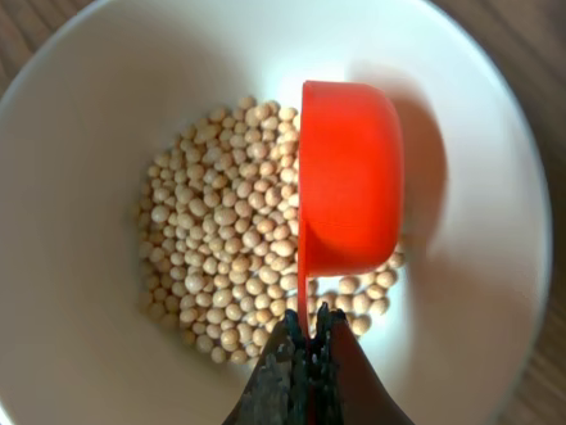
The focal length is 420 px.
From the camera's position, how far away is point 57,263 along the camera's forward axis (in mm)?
149

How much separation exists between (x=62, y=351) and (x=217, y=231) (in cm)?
6.8

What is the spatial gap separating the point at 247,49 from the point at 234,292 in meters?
0.10

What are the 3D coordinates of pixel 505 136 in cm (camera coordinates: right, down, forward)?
(6.2, -2.1, 11.3)

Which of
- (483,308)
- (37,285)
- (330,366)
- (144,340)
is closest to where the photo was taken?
(330,366)

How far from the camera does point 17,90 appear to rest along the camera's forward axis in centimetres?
13.3

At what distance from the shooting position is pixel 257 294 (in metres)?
0.17

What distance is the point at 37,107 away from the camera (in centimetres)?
13.8

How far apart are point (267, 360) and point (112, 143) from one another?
0.383 feet

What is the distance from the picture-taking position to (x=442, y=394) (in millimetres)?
117

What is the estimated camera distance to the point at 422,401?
0.12 meters

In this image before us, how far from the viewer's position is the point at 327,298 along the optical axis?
16.7cm

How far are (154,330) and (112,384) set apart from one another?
0.095ft

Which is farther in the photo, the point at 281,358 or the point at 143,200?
the point at 143,200

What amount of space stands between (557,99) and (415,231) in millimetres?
129

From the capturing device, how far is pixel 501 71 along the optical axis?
220 mm

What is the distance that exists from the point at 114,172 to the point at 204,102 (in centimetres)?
4.7

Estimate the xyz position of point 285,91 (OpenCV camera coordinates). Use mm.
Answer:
(1, -51, 175)

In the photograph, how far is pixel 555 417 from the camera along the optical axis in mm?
188

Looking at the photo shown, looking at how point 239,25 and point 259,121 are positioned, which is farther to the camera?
point 259,121

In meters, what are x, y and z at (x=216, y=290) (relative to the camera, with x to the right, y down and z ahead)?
(-0.027, 0.032, 0.174)

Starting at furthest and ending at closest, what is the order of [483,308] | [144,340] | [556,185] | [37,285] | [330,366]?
[556,185] → [144,340] → [37,285] → [483,308] → [330,366]
